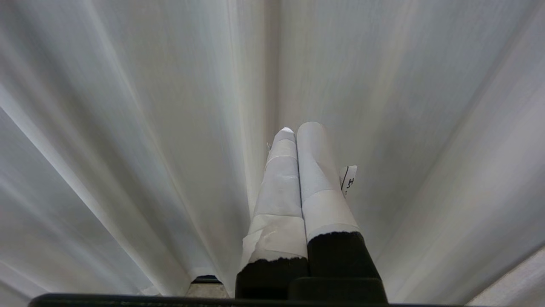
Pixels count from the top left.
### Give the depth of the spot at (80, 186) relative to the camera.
That's 42.4 cm.

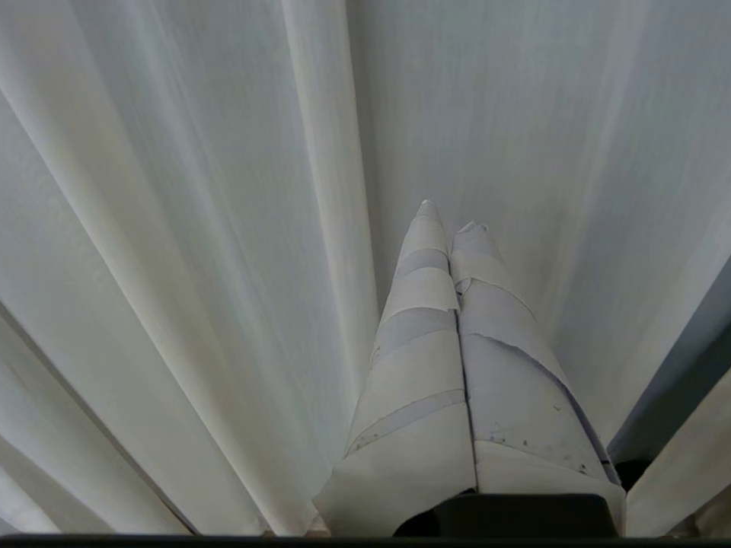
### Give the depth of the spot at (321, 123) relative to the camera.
That's 30.3 cm.

